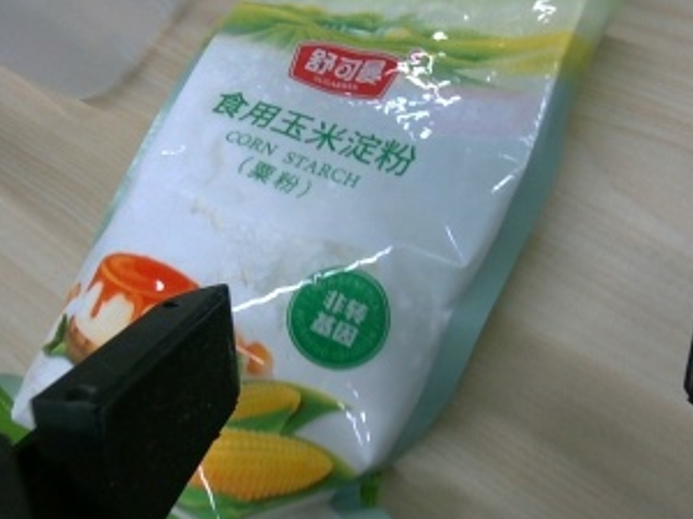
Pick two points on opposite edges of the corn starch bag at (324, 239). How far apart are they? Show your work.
True size: about 11.9 cm
Edge pixels: (135, 162), (490, 307)
Size in pixels = sqrt((490 - 135)^2 + (307 - 162)^2) = 383 px
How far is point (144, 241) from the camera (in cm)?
13.9
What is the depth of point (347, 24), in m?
0.172
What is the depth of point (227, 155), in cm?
15.2
